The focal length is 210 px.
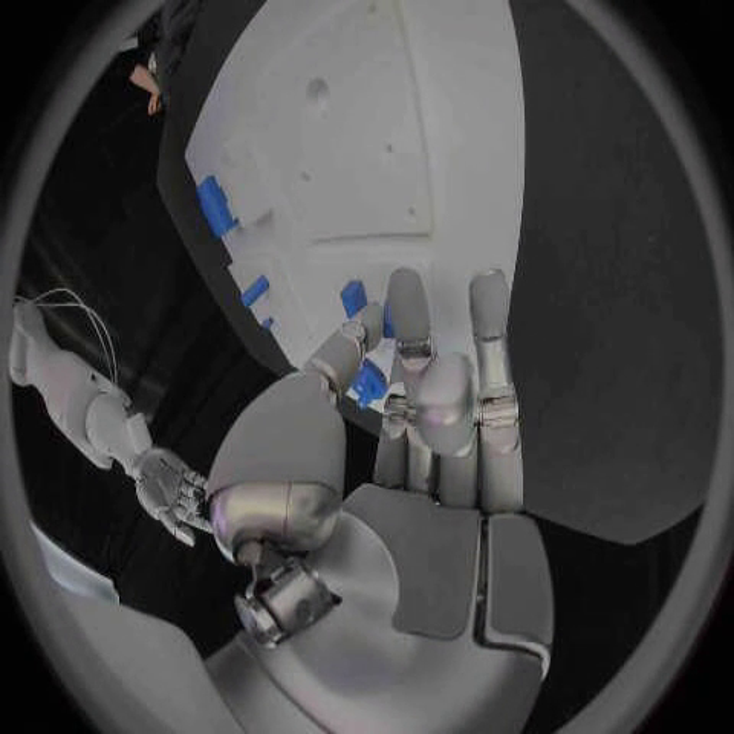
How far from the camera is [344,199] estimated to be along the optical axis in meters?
0.115

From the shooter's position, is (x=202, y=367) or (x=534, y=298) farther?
(x=202, y=367)

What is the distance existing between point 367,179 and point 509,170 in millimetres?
76

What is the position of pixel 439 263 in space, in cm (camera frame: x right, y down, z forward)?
(4.3, -5.2, 11.9)

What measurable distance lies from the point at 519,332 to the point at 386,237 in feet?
0.337

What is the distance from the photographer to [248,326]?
49.6 cm

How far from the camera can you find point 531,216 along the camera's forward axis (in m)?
0.074

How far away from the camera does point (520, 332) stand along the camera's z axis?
0.116m

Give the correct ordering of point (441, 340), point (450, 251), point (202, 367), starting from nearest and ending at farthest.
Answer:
point (450, 251), point (441, 340), point (202, 367)

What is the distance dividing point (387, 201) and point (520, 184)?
0.071 metres

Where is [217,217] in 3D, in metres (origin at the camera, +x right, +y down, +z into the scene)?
(-0.169, -0.133, 0.169)

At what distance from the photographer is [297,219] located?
15.5 centimetres

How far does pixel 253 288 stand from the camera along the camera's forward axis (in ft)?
0.701

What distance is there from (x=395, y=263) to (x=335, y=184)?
5.8 cm

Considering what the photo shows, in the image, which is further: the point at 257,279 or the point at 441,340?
the point at 257,279

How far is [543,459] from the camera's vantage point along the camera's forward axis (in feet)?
0.557

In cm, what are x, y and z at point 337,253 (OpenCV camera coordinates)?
(-2.7, -7.4, 15.5)

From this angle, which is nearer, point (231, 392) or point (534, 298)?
point (534, 298)

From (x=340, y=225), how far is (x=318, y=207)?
0.021m

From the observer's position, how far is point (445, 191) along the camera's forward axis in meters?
0.090

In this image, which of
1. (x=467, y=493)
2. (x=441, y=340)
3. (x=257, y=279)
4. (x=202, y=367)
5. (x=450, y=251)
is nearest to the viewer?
(x=467, y=493)

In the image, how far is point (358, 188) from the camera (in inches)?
4.17

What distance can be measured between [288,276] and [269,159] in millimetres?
105
